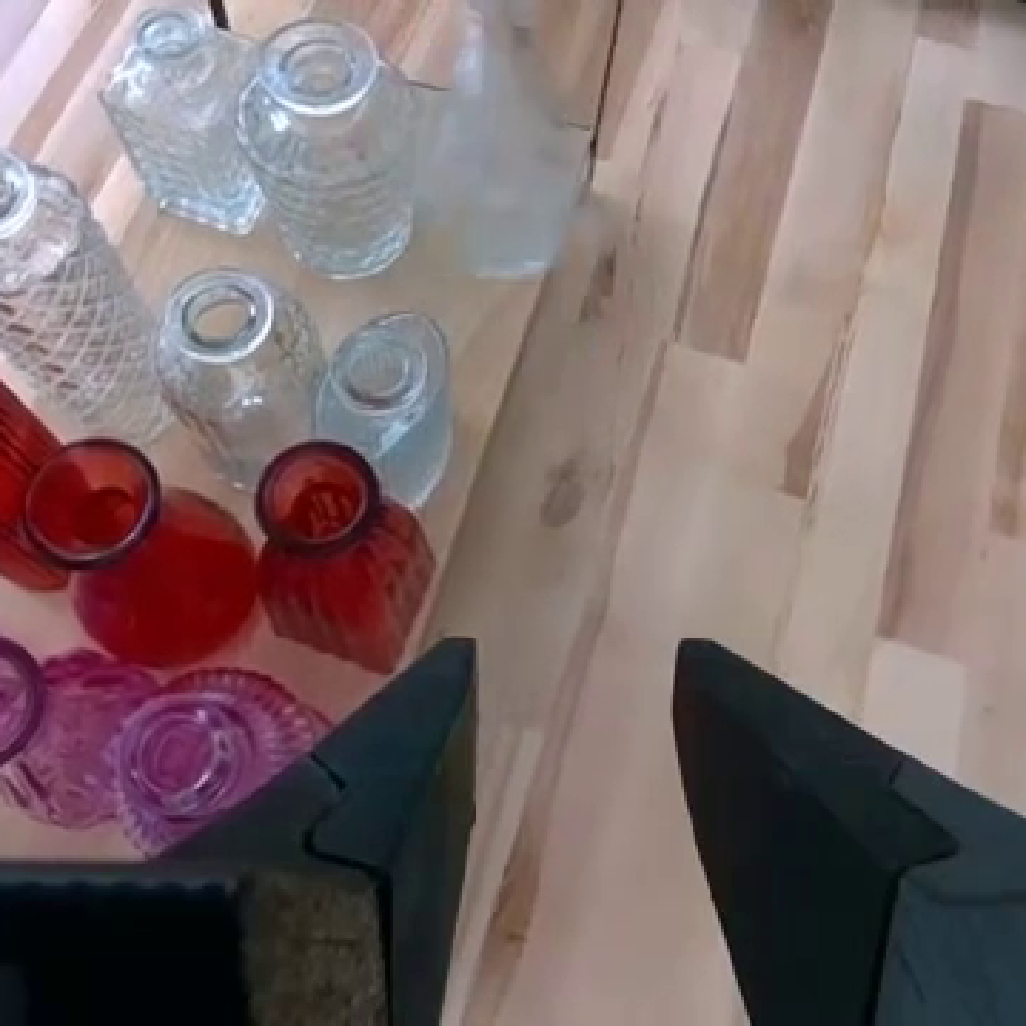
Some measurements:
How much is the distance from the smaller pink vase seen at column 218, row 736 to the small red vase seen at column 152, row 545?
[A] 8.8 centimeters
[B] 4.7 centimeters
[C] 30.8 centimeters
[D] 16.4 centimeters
[A]
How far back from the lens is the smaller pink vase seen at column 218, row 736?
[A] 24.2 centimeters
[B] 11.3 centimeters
[A]
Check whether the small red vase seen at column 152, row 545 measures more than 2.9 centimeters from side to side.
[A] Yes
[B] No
[A]
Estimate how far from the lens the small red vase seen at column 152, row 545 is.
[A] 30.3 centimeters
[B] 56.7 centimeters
[A]
